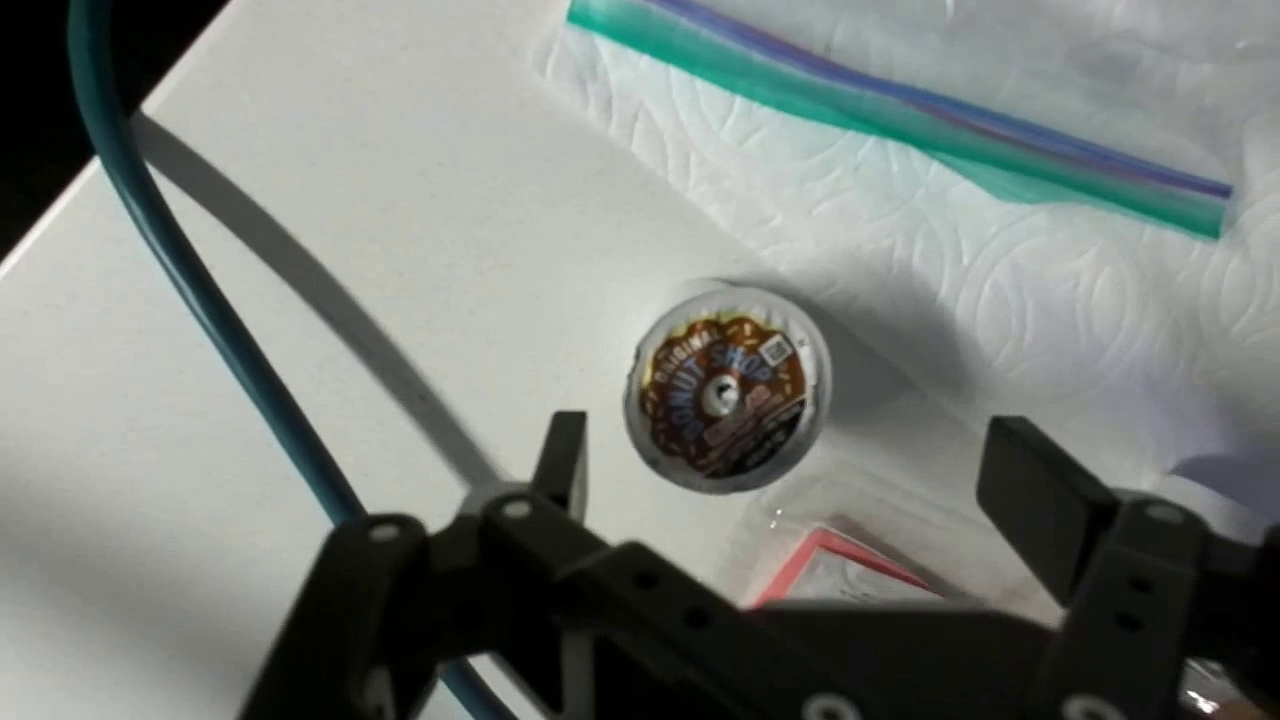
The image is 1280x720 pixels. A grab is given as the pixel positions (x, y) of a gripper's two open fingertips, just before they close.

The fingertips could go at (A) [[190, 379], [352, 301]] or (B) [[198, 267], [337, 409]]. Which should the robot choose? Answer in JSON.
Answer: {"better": "A", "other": "too_narrow"}

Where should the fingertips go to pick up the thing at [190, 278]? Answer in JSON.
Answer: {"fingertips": [[194, 329], [288, 273]]}

